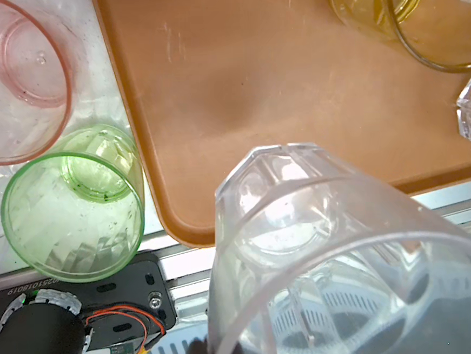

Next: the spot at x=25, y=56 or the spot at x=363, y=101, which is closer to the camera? The spot at x=25, y=56
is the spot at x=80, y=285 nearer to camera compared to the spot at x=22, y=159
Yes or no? No
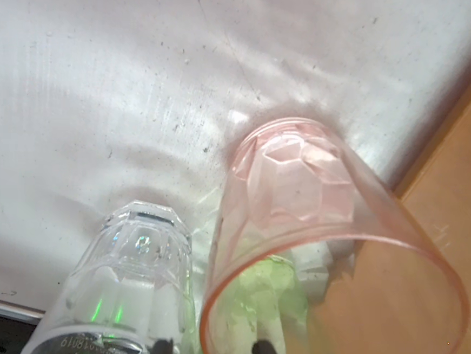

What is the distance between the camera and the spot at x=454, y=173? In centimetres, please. ~16.8 centimeters
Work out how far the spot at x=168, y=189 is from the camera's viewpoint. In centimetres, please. ~17.3 centimeters
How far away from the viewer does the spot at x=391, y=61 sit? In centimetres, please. ~14.4 centimeters
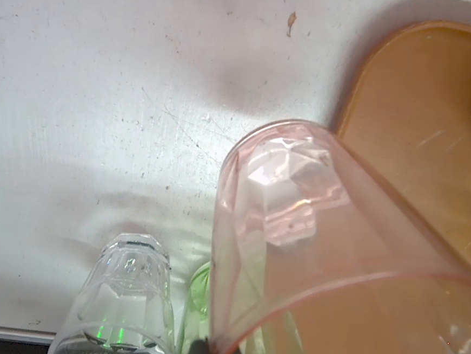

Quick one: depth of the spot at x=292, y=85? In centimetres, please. ~19.5 centimeters
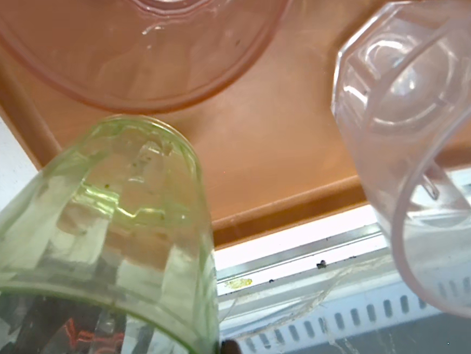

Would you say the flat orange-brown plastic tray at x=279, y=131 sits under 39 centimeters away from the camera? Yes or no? Yes
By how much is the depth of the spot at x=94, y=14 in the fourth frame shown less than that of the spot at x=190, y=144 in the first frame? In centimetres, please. 11.1 centimeters
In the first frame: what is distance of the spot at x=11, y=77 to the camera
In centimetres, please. ~22.5 centimeters
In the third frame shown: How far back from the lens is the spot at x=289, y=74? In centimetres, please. ~19.2 centimeters
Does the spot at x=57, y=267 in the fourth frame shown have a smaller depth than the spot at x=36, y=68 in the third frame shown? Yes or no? Yes
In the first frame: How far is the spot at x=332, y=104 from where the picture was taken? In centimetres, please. ~26.2 centimeters
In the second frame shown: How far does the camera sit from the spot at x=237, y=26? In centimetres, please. ~13.5 centimeters
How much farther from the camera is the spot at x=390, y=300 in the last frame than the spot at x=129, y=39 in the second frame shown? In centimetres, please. 11.5 centimeters
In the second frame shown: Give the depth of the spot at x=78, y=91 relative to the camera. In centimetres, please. ~14.6 centimeters
